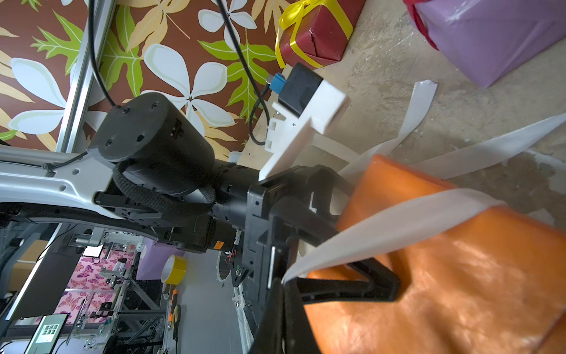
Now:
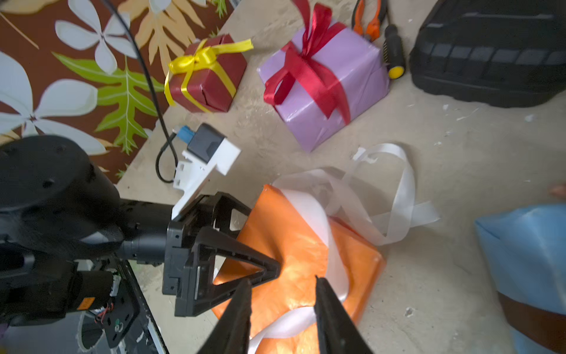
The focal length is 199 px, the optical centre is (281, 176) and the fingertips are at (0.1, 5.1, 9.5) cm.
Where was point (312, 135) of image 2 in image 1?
[506, 46]
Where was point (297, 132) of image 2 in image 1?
[468, 45]
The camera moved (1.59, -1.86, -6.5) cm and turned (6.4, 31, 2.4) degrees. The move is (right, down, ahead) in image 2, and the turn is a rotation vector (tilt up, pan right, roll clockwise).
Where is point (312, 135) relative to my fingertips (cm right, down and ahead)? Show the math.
Match in image 1: (506, 46)
Lens distortion: small
Without the rotation = (506, 46) rotated by (-6.4, -31, -2.4) degrees = (336, 104)
Disparity in y = 104 − 135 = -31 px
Pixels from centre = 104 − 176 = -72 px
Depth = (focal length × move down − pixels from centre × move ahead) / disparity = (199 × (-1.86) − (-72) × (-6.5)) / (-31) = (-370.14 − 468) / (-31) = -838.14 / (-31) = 27.0 cm
Right of the camera ≈ 4.2 cm
Down from the camera ≈ -5.1 cm
Offset = (right, down, depth) − fingertips = (4.2, -5.1, 27.0) − (0.1, 5.1, 9.5) = (4.1, -10.2, 17.5) cm
If I closed now, would that point be between the fingertips? no
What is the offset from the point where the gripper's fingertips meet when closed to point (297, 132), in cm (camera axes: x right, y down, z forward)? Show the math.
Match in image 1: (468, 45)
Lens distortion: small
Without the rotation = (468, 45) rotated by (-6.4, -31, -2.4) degrees = (316, 98)
Disparity in y = 98 − 132 = -34 px
Pixels from centre = 98 − 176 = -78 px
Depth = (focal length × move down − pixels from centre × move ahead) / disparity = (199 × (-1.86) − (-78) × (-6.5)) / (-34) = (-370.14 − 507) / (-34) = -877.14 / (-34) = 25.8 cm
Right of the camera ≈ 2.1 cm
Down from the camera ≈ -5.3 cm
Offset = (right, down, depth) − fingertips = (2.1, -5.3, 25.8) − (0.1, 5.1, 9.5) = (2.0, -10.4, 16.3) cm
If I closed now, would that point be between the fingertips? no
